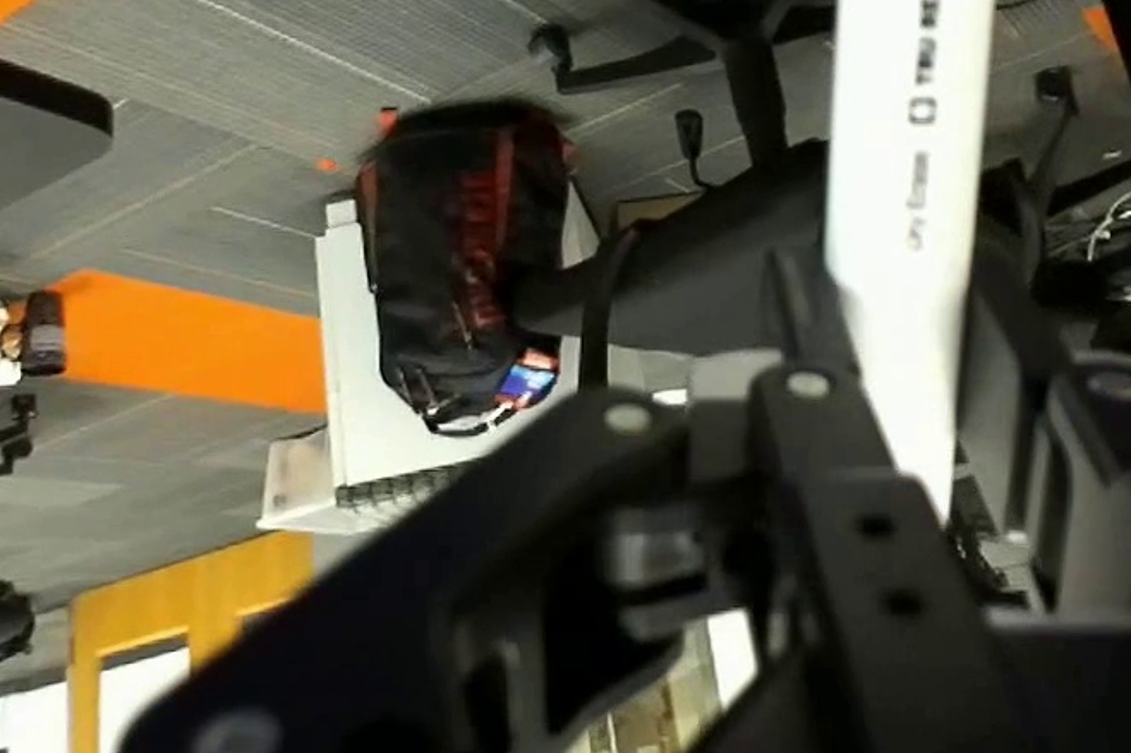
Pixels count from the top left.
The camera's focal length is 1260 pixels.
What's the camera depth reading for the black backpack located at (464, 168)? -> Estimated at 2.17 m.
Do you know how wide the black backpack located at (464, 168) is? -> Just about 0.33 m.
How long is it, the black backpack located at (464, 168)? -> About 0.57 m, I think.
